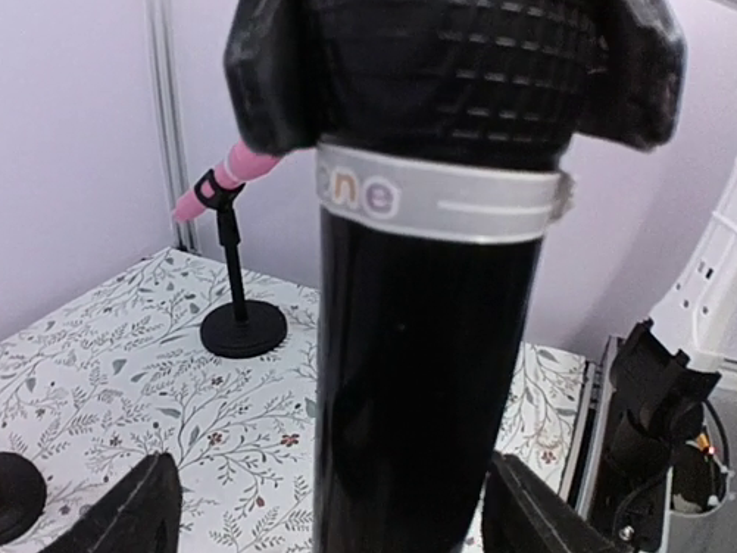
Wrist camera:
jaw tip to the black microphone at (428, 383) distance = 40 mm
